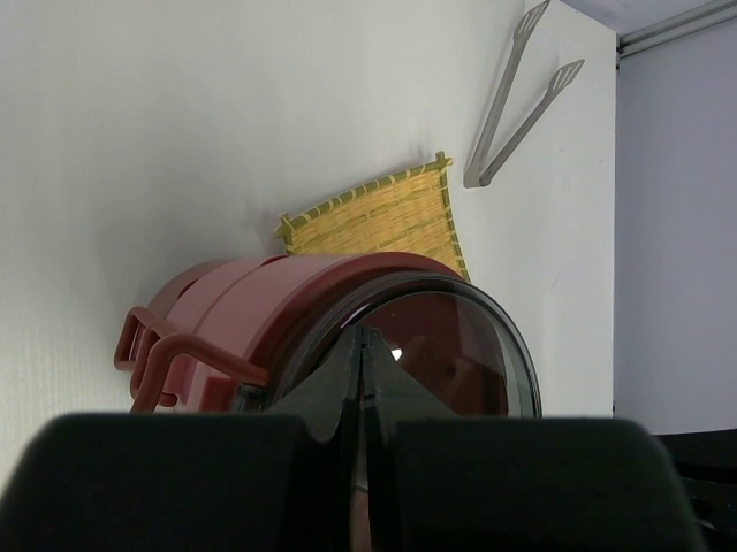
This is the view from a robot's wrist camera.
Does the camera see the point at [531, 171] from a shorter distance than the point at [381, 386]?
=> No.
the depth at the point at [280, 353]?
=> 6.1in.
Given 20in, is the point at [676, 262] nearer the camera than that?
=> No.
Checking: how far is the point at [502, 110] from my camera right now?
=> 22.3in.
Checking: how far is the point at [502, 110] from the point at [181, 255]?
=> 16.8in.
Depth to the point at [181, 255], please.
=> 14.0in.
